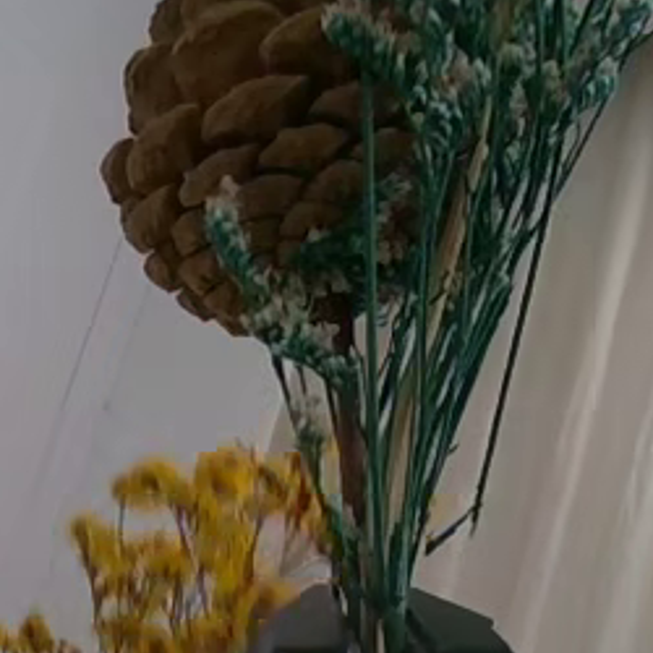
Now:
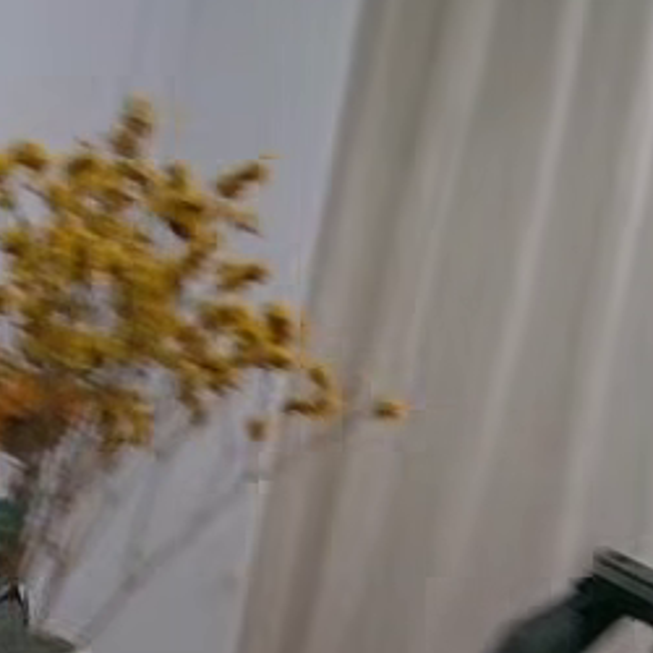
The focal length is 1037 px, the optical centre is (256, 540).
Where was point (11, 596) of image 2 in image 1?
on the gripper
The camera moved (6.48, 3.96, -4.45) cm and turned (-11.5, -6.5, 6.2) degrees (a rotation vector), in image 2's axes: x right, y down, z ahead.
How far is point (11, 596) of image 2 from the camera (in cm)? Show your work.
In image 1: it moves with the camera, so can't triangulate
Estimated depth ≈ 9.9 cm
